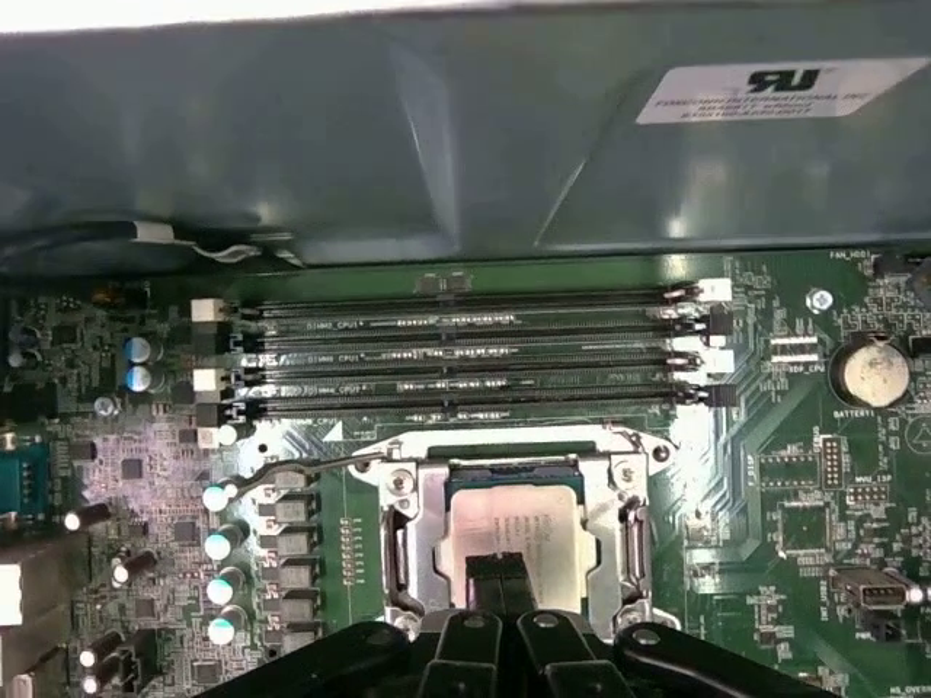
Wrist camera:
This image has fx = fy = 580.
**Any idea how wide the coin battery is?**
approximately 23 mm

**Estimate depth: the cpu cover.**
approximately 177 mm

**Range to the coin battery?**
approximately 175 mm

